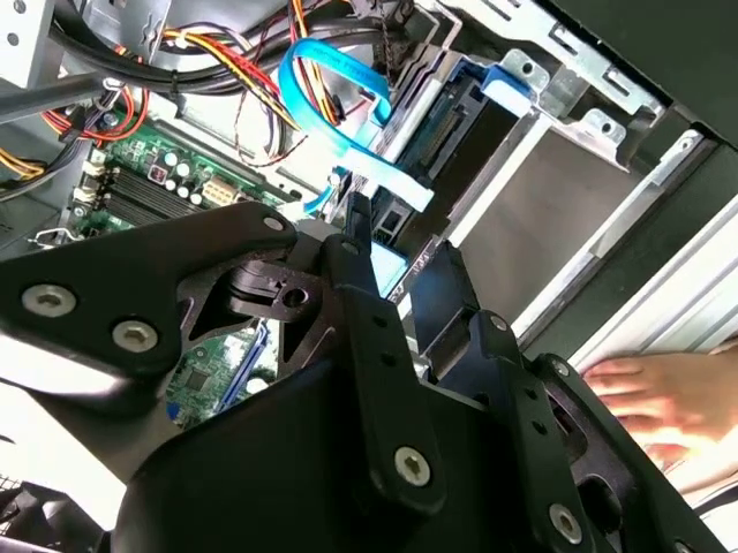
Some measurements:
Going by depth from the camera, is the counter at x=703, y=305 the nearer one relative to point x=579, y=260?
A) Yes B) No
B
Going by depth from the camera, is point x=367, y=46 the nearer one relative to point x=122, y=74?
A) Yes B) No
B
Going by depth from the camera, is point x=53, y=22 the nearer one relative to point x=540, y=242?
A) No B) Yes
B
Going by depth from the camera, is point x=662, y=410 the nearer one relative to point x=331, y=103?
A) No B) Yes
A
Next, the distance between point x=540, y=242 and the counter at x=703, y=305.
A) 48.2cm B) 24.6cm C) 6.4cm D) 12.6cm
B
